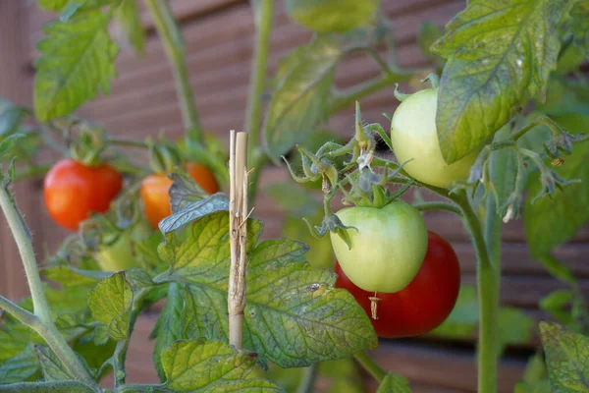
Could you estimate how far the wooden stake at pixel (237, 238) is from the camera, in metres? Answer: 0.417 m.
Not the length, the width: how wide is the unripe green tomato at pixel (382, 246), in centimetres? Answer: 4.3 cm.
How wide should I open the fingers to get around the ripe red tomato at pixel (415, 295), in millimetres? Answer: 63 mm.
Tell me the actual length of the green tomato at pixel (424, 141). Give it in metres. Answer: 0.042 m.
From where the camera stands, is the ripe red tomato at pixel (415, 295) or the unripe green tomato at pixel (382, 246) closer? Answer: The unripe green tomato.
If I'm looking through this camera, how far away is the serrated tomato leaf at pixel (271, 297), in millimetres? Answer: 446 mm.
